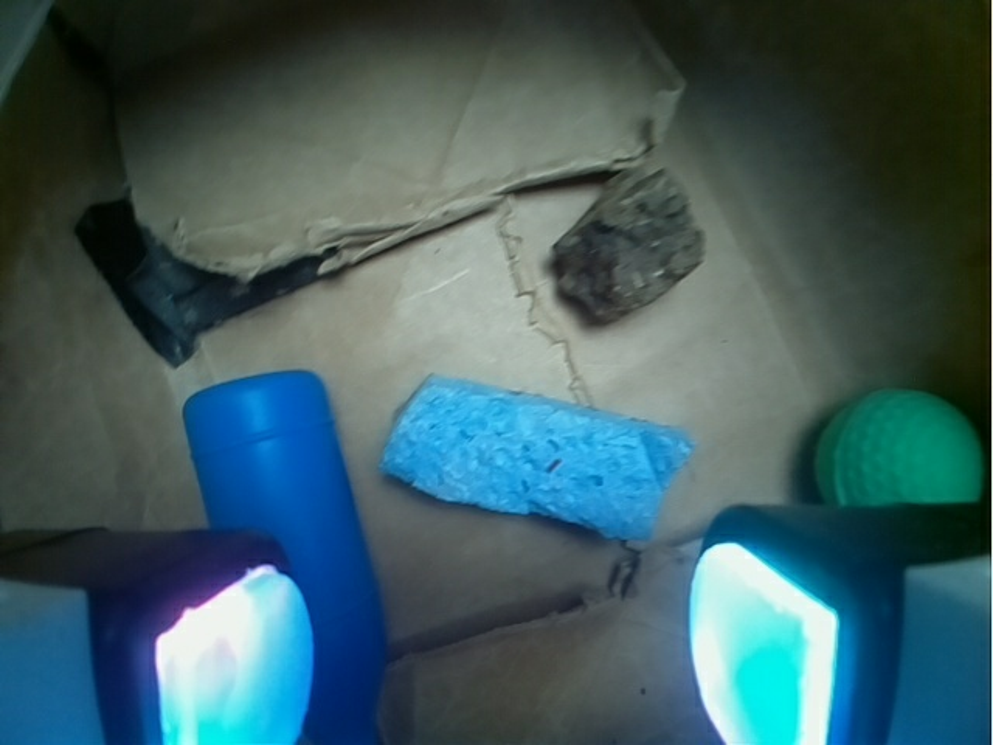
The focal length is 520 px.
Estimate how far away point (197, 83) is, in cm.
14.2
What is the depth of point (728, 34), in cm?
13.8
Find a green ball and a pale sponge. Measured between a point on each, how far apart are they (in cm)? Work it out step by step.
Green ball: at (900, 447), depth ≈ 11.2 cm
Pale sponge: at (536, 457), depth ≈ 11.9 cm
Gap in the image plane ≈ 8.5 cm
Depth gap = 11.9 - 11.2 = 0.7 cm
Straight-line distance = √(gap in the image plane² + depth gap²) = √(8.5² + 0.7²) = 8.5 cm
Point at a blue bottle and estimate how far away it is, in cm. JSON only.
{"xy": [287, 514], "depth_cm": 11.1}
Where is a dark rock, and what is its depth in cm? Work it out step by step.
Location: (629, 247)
Edge pixels: (564, 295), (686, 197)
Apparent size = √((686 - 564)² + (295 - 197)²) = 156 px
Real size ≈ 3.7 cm
Distance = focal length · real size / apparent size = 520 · 3.7 / 156 = 12.3 cm
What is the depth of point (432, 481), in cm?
11.8
